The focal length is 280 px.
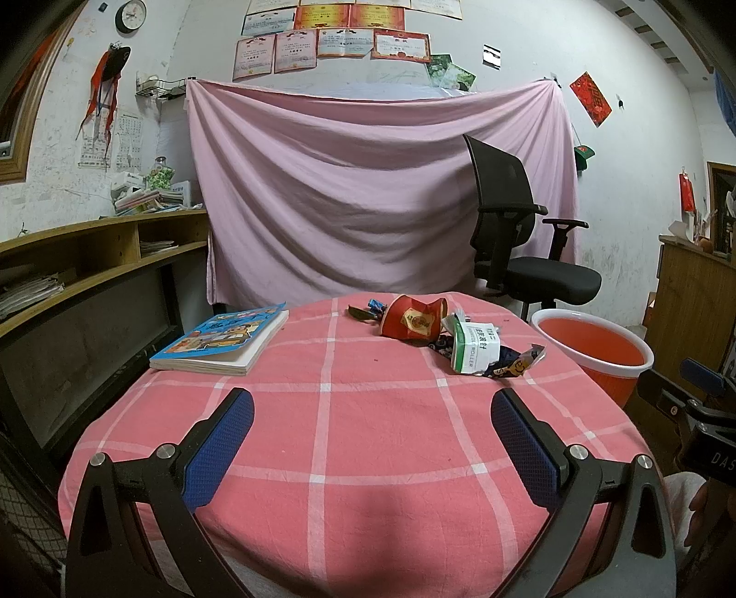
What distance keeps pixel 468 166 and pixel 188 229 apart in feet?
4.033

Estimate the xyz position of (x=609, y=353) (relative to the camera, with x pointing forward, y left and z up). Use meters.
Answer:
(0.447, -0.523, -0.096)

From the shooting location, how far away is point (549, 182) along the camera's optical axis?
1101 millimetres

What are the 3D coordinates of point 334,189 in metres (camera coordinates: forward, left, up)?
(1.043, 0.139, 0.478)

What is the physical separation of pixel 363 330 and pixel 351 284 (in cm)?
81.7

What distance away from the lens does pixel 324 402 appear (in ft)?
0.766

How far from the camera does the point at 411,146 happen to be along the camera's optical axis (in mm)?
1031

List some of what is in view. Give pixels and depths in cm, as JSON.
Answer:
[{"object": "white-and-green carton", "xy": [474, 351], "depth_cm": 26.2}, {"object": "pink checked table", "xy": [322, 437], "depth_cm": 19.4}, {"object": "book", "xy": [221, 338], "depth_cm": 31.6}, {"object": "crushed red cup", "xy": [414, 319], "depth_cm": 33.6}, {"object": "foil wrapper", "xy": [515, 366], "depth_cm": 24.2}]

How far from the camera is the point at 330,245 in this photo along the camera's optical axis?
1.119 meters

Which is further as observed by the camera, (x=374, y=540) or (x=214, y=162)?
(x=214, y=162)

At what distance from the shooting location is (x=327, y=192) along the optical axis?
3.400ft

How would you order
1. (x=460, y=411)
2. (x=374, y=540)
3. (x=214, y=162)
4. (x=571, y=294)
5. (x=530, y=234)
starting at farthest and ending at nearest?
(x=530, y=234) → (x=214, y=162) → (x=571, y=294) → (x=460, y=411) → (x=374, y=540)

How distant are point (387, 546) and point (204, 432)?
11.2cm

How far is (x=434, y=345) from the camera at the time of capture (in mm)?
313

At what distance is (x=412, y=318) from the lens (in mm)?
337

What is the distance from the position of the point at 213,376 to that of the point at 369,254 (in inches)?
37.67

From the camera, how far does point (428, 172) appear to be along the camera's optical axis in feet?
3.562

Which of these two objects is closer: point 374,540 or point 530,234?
point 374,540
